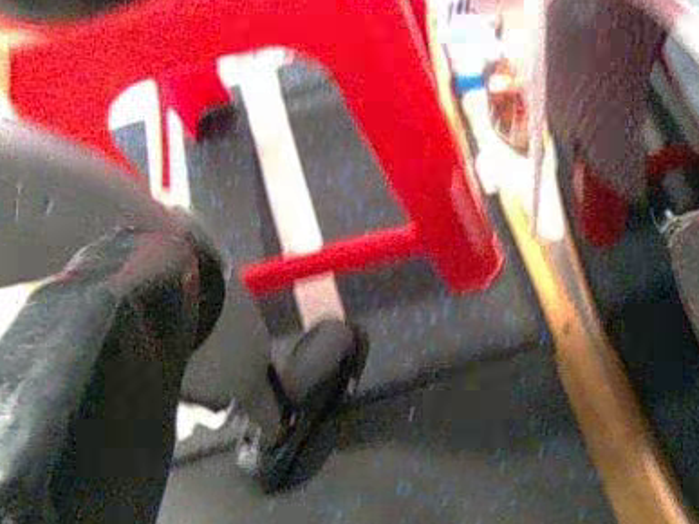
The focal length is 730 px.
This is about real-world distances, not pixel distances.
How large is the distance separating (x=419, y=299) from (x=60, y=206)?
0.560m

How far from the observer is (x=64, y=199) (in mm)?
303

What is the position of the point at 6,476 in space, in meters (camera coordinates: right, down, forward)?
(-0.026, 0.017, 0.058)

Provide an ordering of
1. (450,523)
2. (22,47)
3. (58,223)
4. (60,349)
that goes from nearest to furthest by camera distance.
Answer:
1. (60,349)
2. (58,223)
3. (22,47)
4. (450,523)

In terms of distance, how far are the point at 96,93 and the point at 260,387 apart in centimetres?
27.7

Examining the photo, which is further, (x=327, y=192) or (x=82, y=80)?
(x=327, y=192)

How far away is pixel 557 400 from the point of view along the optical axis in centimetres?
72.4

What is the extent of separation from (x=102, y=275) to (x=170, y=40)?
0.386 metres

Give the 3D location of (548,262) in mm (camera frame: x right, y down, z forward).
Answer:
(189, 1, 681)

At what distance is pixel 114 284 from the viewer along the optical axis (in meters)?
0.076

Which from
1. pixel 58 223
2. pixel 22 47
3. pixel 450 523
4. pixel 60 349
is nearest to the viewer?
pixel 60 349

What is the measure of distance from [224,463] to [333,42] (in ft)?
1.658

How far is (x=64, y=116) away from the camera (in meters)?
0.467

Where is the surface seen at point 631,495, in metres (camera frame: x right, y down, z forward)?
(0.259, 0.215, 0.651)

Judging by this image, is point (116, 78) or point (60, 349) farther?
point (116, 78)

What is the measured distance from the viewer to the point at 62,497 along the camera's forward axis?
0.061 metres

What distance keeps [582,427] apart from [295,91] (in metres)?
0.603

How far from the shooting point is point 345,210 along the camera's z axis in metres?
0.905

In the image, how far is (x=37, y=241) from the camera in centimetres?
29.6

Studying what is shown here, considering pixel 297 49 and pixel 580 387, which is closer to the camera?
pixel 297 49

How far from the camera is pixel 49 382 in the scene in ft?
0.210

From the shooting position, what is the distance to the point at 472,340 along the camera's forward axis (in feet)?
2.564

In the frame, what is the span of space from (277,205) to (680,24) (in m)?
0.735
